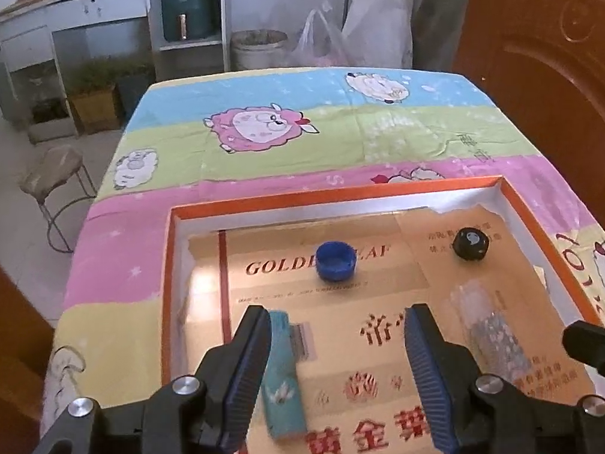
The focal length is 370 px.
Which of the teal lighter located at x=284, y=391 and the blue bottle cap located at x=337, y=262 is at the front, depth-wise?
It's the teal lighter.

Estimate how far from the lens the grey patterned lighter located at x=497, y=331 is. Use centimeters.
Approximately 22.4 centimeters.

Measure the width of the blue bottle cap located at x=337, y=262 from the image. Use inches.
About 1.2 inches, judging by the image.

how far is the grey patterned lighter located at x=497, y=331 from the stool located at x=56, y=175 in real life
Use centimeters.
122.0 centimeters

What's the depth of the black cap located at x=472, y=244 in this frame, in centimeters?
Depth: 28.9 centimeters.

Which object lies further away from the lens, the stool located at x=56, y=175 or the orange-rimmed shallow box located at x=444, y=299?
The stool is the more distant one.

